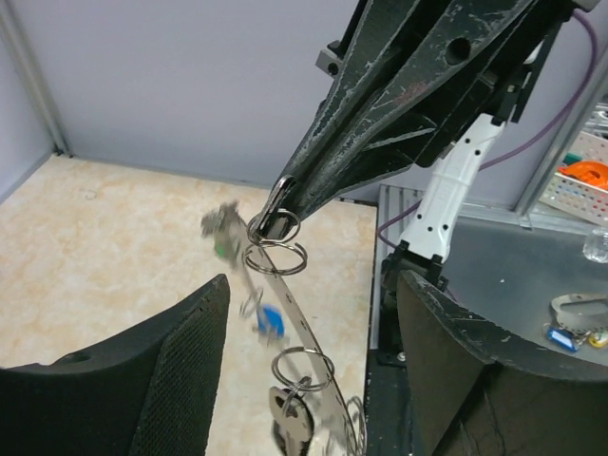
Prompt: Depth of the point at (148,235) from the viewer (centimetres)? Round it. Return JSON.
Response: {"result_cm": 75}

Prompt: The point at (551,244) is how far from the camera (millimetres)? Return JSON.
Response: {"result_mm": 786}

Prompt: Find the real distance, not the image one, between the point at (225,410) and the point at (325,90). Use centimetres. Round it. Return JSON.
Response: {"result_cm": 55}

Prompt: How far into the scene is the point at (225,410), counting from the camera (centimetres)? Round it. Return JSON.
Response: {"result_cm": 54}

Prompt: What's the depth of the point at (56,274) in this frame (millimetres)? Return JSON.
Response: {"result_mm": 675}

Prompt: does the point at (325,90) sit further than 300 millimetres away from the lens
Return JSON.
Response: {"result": true}

